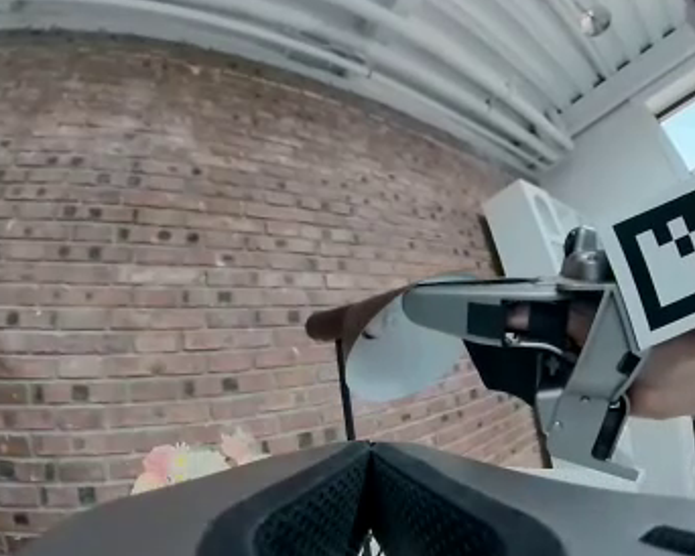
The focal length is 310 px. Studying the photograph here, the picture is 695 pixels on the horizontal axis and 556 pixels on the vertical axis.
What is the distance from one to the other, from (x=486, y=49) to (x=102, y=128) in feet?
7.293

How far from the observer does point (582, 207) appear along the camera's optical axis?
2174 mm

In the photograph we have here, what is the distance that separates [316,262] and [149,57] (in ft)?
3.730

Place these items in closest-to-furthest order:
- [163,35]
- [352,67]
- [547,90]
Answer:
[163,35] < [352,67] < [547,90]

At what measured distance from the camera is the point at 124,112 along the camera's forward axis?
34.90 inches

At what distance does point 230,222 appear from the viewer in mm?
938

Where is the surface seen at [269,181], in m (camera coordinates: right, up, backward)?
(-0.282, 0.347, -1.070)

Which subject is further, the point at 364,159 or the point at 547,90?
the point at 547,90

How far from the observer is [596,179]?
2065 mm

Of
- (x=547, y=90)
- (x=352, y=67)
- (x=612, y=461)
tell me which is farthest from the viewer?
(x=547, y=90)

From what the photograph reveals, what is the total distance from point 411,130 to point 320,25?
0.789 metres

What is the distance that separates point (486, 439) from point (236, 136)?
154.7 centimetres

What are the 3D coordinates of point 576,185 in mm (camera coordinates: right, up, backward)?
(1962, 823, -2217)

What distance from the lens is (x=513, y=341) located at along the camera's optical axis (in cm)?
15.6

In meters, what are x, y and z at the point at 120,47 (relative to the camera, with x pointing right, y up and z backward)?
(-0.962, 0.975, -0.968)

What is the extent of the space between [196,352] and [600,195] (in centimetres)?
292.5

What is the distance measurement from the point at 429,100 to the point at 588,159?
161.5 cm

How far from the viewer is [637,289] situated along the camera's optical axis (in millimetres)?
99

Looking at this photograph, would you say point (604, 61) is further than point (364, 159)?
Yes

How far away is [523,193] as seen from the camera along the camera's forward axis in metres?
1.412

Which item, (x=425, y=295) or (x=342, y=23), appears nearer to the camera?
(x=425, y=295)

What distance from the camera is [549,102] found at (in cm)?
215.5

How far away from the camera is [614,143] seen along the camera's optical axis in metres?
1.915
